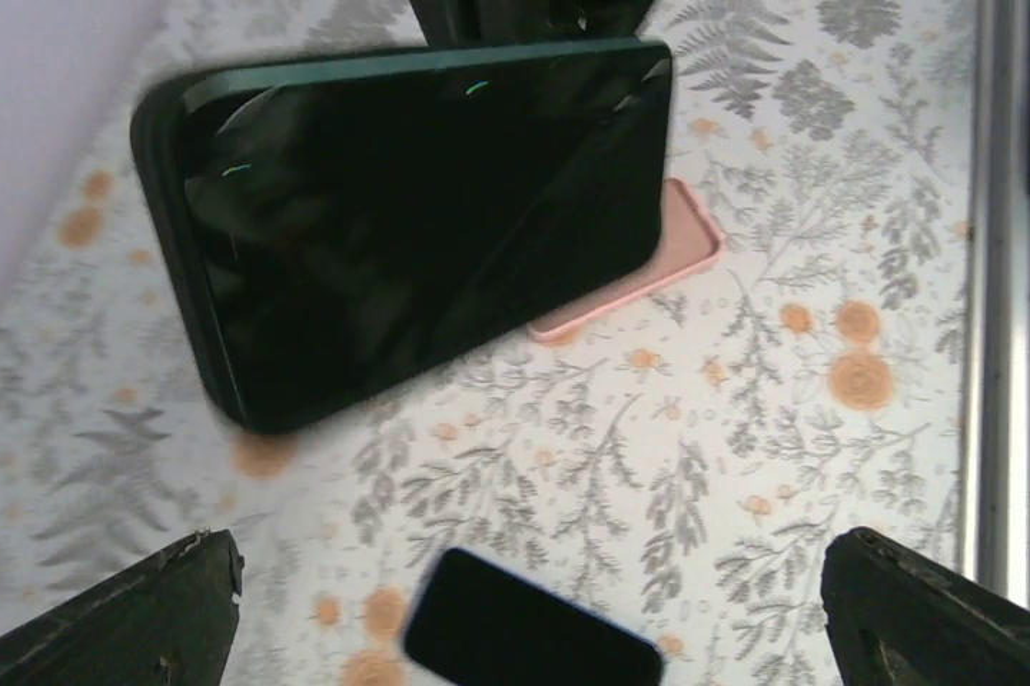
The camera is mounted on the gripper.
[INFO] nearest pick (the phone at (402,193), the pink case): the phone
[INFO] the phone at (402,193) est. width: 7.0 cm
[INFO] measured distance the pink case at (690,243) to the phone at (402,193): 34.4 cm
